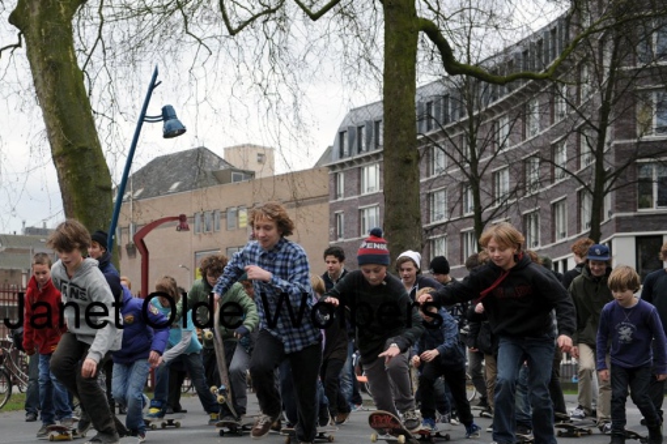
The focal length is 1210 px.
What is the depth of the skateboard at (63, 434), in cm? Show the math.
Opposite edges: (45, 435), (81, 435)
Actual span ≈ 35.6 cm
Span in the image = 81 − 45 = 36 px
Depth = focal length × actual span / span in the image = 1210 × 35.6 / 36 = 1196.6 cm
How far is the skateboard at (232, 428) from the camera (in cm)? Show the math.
Opposite edges: (215, 426), (252, 426)
Actual span ≈ 39.1 cm
Span in the image = 252 − 215 = 37 px
Depth = focal length × actual span / span in the image = 1210 × 39.1 / 37 = 1278.7 cm
